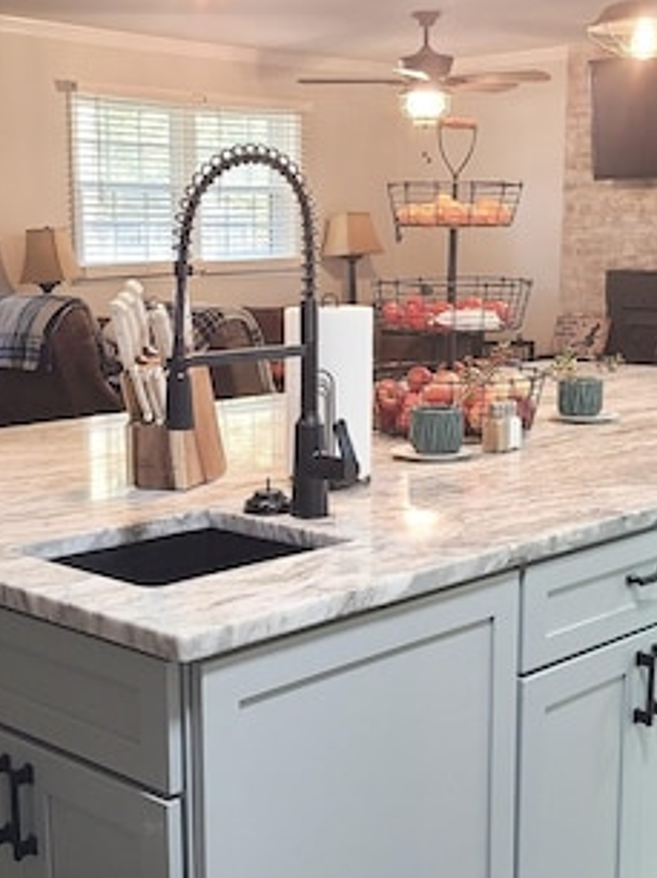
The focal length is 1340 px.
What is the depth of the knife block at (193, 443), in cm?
219.9
